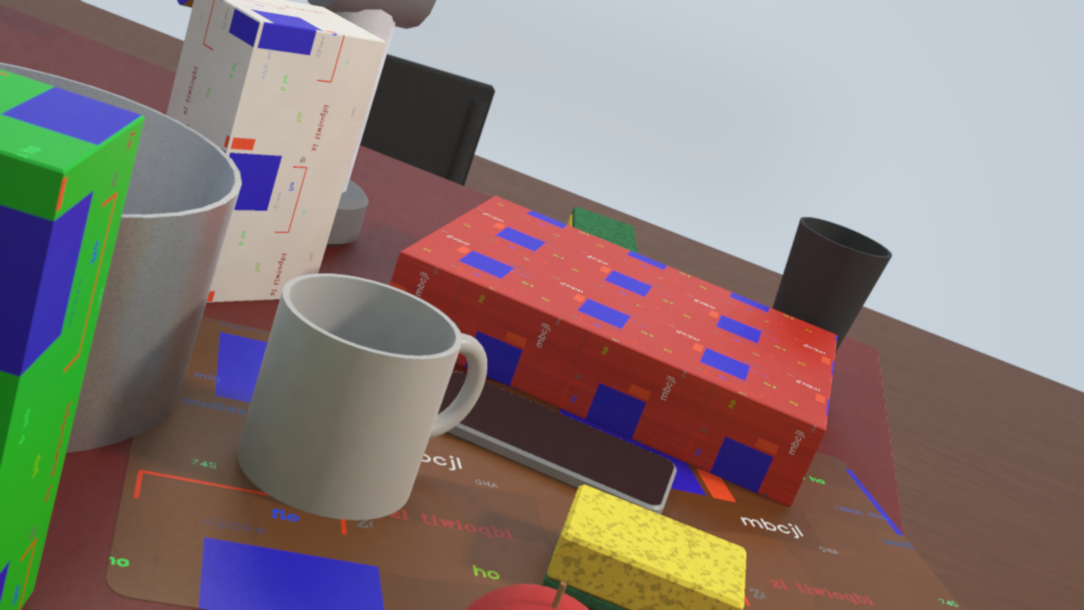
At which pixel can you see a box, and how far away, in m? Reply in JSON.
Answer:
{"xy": [275, 128], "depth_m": 0.726}

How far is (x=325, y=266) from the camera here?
2.858 feet

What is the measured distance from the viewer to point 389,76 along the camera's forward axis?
2.157 m

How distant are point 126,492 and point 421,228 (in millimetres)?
503

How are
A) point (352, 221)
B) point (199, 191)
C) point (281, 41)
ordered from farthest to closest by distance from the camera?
point (352, 221) > point (281, 41) > point (199, 191)

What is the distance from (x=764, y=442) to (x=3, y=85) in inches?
19.43

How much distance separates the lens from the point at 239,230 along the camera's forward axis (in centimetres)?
74.2

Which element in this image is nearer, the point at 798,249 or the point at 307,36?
the point at 307,36

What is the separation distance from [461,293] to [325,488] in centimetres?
22.8

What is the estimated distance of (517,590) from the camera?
1.533ft

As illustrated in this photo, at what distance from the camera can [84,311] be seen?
408 mm

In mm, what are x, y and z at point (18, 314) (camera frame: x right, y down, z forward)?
(-145, 3, 351)

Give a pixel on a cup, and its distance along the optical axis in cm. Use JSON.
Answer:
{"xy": [829, 275], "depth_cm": 94.2}

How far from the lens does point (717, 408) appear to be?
75.4cm

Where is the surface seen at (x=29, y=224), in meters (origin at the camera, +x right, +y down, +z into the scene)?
(-0.139, -0.022, 0.342)

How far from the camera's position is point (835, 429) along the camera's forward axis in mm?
910

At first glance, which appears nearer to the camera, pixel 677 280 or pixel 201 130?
pixel 201 130

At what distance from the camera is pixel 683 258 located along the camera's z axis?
4913mm

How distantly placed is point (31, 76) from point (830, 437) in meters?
0.565
